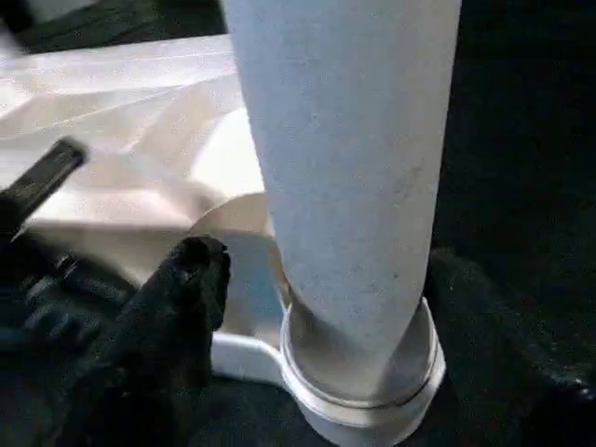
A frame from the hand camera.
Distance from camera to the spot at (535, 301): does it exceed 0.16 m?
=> yes
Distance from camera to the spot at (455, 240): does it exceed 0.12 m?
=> yes
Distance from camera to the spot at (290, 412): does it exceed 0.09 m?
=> yes
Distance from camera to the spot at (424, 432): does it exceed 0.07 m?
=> yes
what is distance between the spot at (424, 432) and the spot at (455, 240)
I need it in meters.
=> 0.132 m
